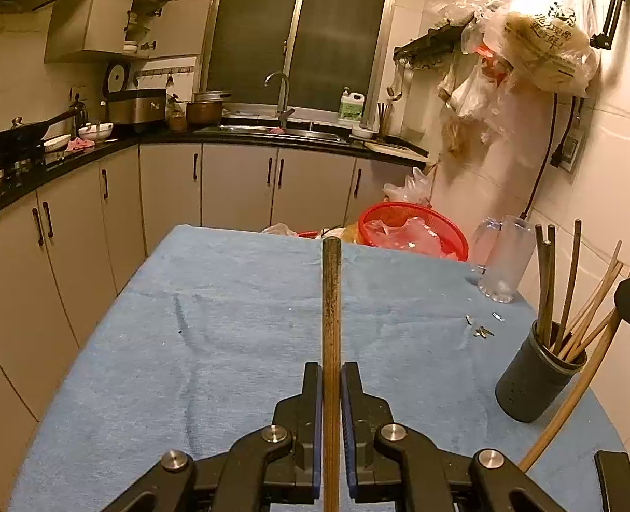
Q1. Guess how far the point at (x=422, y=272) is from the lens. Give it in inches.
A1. Roughly 22.2 in

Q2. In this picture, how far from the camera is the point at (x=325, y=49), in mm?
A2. Roughly 1733 mm

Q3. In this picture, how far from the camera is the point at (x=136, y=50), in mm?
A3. Roughly 1468 mm

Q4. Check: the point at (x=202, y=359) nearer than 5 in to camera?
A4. No

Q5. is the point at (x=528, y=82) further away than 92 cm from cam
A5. No

